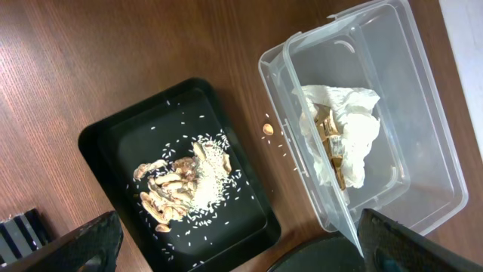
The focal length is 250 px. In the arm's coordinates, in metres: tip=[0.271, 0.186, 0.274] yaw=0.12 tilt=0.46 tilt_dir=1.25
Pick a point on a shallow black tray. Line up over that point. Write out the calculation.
Shallow black tray: at (123, 142)
Going straight down, the gripper lands at: (203, 151)
Error right in the picture ~ -0.114 m
Error up in the picture ~ 0.014 m
Picture right, in the arm's axes = (cos(yaw), sin(yaw)) = (cos(0.12), sin(0.12)) = (0.993, 0.120)
Picture up, in the arm's axes = (-sin(yaw), cos(yaw)) = (-0.120, 0.993)
Move = error right * picture right + error up * picture up = -0.114 * (0.993, 0.120) + 0.014 * (-0.120, 0.993) = (-0.115, 0.000) m
New position = tip + move = (0.271, 0.186) + (-0.115, 0.000) = (0.156, 0.186) m
Distance to move = sqrt((-0.115)**2 + 0.000**2) = 0.115 m
Lined up to begin with (within 0.02 m)? 0.115 >= 0.02, so no
